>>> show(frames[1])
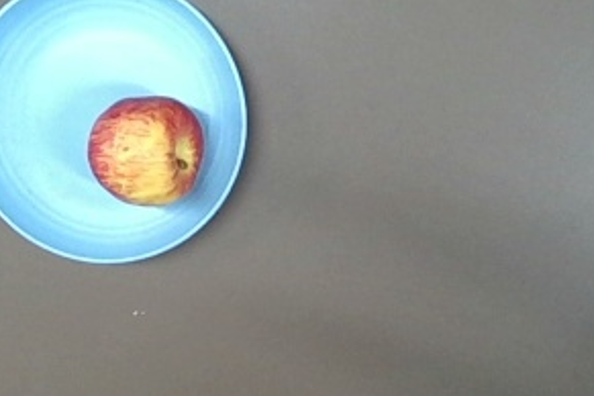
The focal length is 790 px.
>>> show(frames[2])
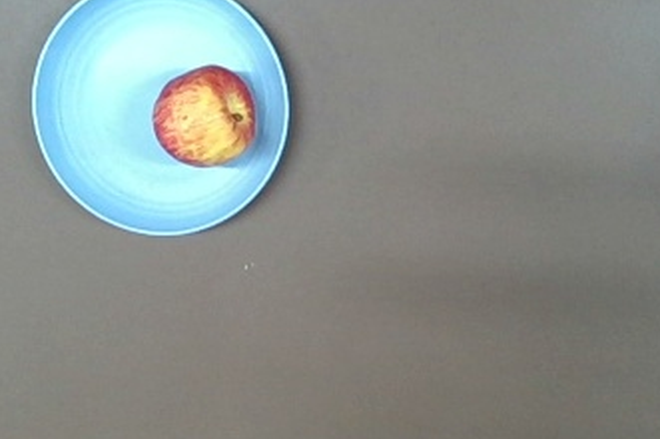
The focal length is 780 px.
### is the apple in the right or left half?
Left.

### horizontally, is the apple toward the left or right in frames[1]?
Left.

